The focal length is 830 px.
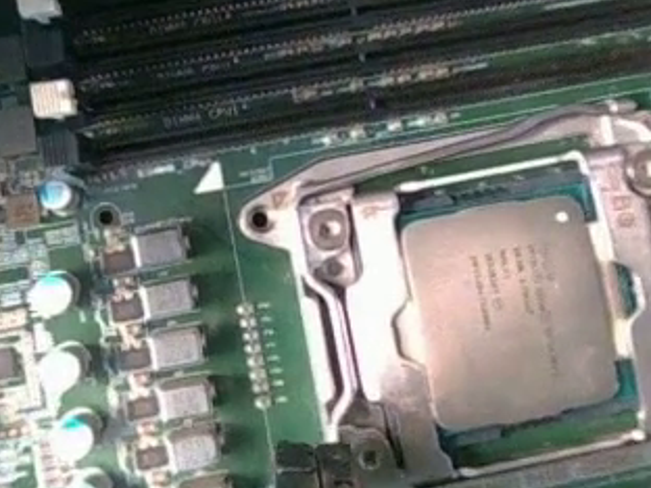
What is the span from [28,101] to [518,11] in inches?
4.24

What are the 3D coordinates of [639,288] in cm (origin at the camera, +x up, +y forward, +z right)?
(-0.9, 17.6, 6.4)

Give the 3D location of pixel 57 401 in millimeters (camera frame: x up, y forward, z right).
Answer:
(-32, 171, -55)

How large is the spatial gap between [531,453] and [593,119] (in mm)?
72

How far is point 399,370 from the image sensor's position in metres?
0.171

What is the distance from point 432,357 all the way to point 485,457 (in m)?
0.026

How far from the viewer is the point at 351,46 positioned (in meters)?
0.175

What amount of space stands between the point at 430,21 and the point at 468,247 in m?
0.050

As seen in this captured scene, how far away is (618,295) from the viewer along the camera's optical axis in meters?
0.176

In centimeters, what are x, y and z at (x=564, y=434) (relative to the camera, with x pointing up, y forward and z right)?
(-3.9, 17.9, 4.9)

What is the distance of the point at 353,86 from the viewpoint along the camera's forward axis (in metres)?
0.176

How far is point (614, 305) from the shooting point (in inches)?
6.93

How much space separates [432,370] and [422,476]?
0.021 meters

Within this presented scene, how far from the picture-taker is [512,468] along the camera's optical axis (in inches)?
6.86

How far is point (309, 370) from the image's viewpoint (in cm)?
17.6

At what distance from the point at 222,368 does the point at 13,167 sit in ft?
0.200

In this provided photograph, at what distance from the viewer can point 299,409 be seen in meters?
0.176

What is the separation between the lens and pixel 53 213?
0.170 m
